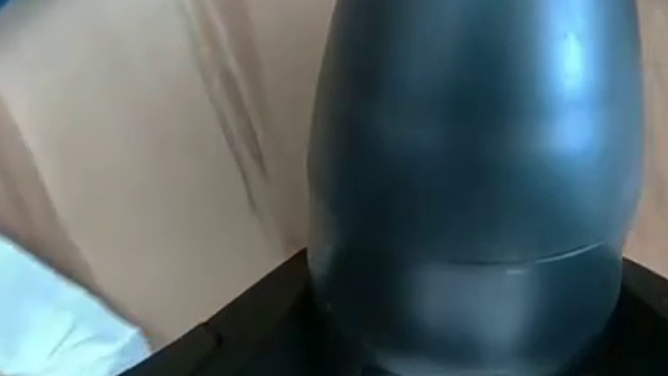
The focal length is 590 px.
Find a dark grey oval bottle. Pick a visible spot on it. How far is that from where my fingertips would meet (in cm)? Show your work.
Where the fingertips would meet: at (459, 266), depth ≈ 10.9 cm
Dark grey oval bottle: at (481, 117), depth ≈ 6.5 cm
Forward = object depth − fingertip depth = 6.5 − 10.9 = -4.4 cm
Right of the fingertips ≈ -0.2 cm
Down from the fingertips ≈ -2.4 cm
Straight-line distance = √(forward² + right² + down²) = √((-4.4)² + (-0.2)² + (-2.4)²) = 5.0 cm
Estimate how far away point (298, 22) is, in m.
0.100
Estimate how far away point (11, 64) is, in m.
0.104
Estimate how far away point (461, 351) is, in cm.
7.3
